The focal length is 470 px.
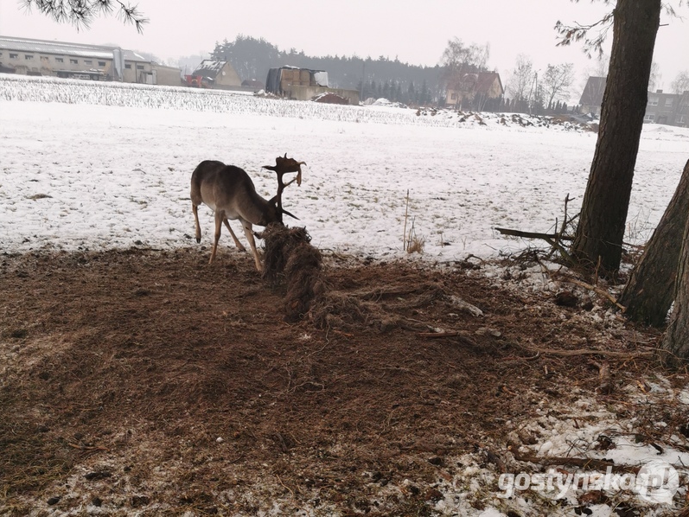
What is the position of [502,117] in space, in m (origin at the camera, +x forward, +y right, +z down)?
(37.99, 12.88, -11.51)

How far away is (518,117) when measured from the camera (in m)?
38.5

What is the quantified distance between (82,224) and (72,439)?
4698mm

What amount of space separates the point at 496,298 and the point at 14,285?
16.0ft

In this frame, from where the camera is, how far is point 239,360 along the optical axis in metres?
3.53

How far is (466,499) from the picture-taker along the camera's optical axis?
7.73 ft

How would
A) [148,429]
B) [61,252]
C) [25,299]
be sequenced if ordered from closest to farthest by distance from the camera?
1. [148,429]
2. [25,299]
3. [61,252]

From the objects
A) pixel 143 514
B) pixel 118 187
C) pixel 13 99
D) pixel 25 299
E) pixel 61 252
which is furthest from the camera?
pixel 13 99

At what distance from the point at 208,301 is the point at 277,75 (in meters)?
51.5

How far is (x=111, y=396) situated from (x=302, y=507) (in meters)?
1.59

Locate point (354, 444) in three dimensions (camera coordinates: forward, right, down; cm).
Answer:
(273, 6, 109)

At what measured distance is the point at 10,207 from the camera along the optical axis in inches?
274

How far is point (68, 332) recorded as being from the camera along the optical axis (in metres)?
3.77

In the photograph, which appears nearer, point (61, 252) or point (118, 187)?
point (61, 252)

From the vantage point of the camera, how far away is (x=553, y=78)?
208ft

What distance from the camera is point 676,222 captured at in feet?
12.6

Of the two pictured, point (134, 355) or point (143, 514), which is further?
point (134, 355)

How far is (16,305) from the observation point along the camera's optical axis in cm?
421

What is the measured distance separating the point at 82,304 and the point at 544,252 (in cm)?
498

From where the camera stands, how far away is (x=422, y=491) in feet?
7.87

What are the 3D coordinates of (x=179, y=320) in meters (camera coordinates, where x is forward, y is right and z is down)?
(4.07, -1.44, 0.54)

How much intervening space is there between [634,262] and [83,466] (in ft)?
18.2
